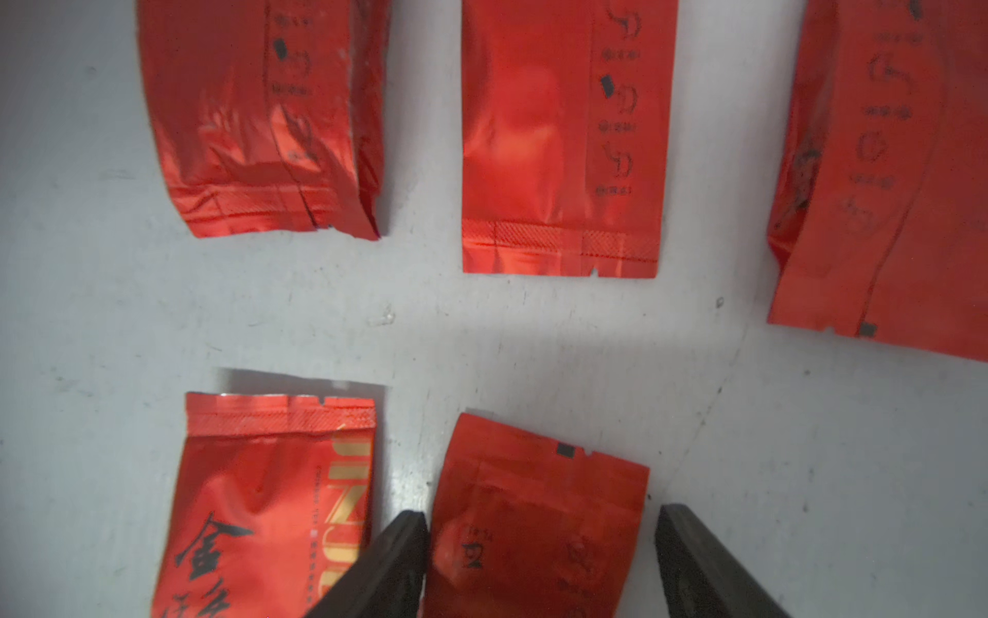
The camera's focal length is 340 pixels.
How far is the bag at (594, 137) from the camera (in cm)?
8.8
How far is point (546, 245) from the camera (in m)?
0.095
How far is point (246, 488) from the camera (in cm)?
9.8
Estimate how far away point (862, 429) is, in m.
0.094
